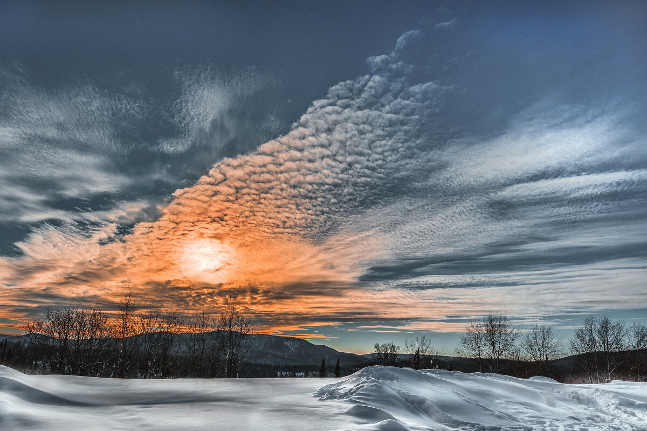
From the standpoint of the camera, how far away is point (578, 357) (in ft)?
187

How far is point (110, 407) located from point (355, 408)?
5.68m

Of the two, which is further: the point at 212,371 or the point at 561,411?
the point at 212,371

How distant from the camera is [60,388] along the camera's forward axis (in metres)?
9.27

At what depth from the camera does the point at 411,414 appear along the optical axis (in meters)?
8.21

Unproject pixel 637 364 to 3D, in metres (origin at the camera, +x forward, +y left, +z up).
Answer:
(50.44, -46.08, -21.87)

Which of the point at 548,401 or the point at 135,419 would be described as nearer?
the point at 135,419

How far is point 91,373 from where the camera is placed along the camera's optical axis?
52.2 m

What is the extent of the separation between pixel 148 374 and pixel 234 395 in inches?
2452

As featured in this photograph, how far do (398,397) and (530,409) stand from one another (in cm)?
492

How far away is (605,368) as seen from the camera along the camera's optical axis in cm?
5153

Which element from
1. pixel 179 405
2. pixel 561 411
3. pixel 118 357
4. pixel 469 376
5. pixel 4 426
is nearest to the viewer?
pixel 4 426

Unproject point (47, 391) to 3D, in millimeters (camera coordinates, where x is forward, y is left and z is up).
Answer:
(8430, 6788, -4318)

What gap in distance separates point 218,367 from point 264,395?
2357 inches

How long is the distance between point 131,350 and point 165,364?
6253 mm

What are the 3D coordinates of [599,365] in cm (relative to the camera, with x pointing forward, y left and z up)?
(5316, -4280, -2322)

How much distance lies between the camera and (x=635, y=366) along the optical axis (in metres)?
51.2

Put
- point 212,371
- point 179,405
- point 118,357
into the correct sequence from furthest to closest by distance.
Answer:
point 212,371
point 118,357
point 179,405

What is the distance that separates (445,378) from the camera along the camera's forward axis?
1337 centimetres

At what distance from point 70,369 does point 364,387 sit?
185 feet

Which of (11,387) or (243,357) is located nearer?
(11,387)

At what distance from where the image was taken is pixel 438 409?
9039 mm

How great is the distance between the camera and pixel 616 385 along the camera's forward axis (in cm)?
1622
